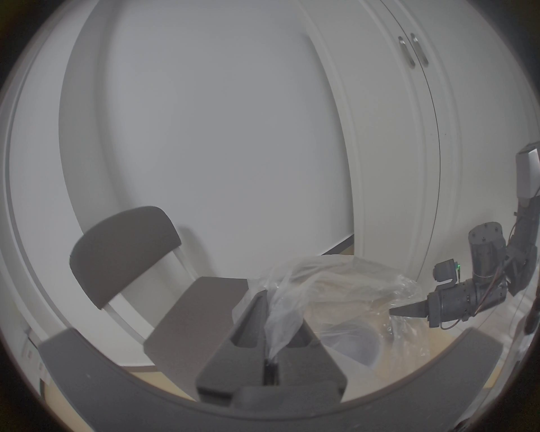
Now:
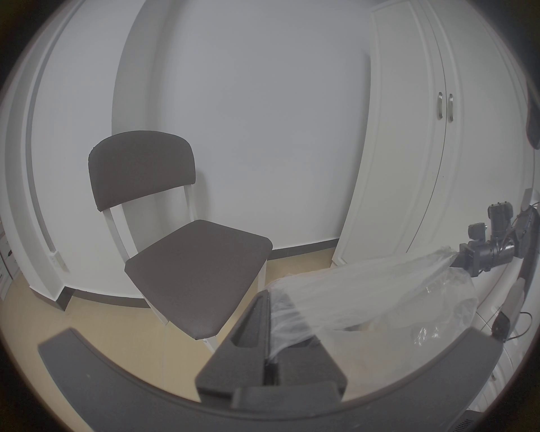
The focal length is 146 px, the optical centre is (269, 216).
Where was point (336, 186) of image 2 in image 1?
[331, 184]
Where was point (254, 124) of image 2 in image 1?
[218, 159]
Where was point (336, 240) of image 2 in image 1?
[351, 238]
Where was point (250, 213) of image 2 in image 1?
[252, 248]
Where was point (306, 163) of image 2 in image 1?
[289, 174]
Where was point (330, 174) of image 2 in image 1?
[319, 175]
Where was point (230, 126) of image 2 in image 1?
[195, 172]
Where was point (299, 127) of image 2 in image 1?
[266, 141]
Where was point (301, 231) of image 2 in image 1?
[312, 243]
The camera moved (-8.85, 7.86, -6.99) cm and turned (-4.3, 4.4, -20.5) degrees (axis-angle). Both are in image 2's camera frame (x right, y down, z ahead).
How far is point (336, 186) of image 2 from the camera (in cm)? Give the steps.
Match in image 1: (331, 184)
Lens distortion: small
Corrected for the turn = (331, 184) rotated by (4.3, -4.4, 20.5) degrees = (328, 195)
Parallax in y = 195 − 186 = 9 px, too small to triangulate
Depth ≈ 97.2 cm
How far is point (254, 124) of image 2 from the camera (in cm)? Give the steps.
Match in image 1: (218, 159)
Lens distortion: too large to triangulate
Depth ≈ 64.5 cm
